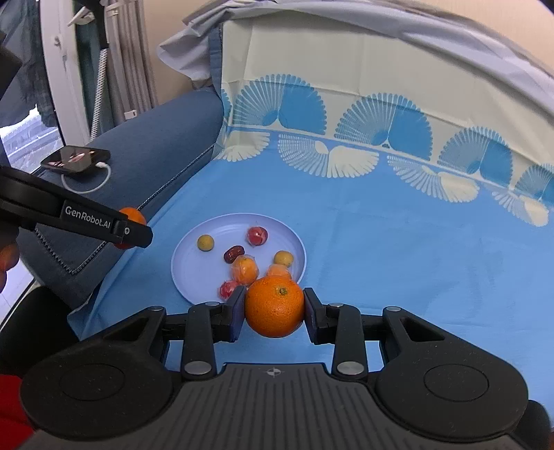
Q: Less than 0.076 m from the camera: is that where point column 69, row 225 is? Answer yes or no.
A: no
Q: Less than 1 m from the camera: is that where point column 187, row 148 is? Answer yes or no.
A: yes
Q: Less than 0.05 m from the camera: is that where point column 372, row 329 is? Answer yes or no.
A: no
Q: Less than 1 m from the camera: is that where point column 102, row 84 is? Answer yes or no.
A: yes
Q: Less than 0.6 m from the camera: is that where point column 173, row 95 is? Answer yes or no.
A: no
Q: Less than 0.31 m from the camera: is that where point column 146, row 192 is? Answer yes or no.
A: no
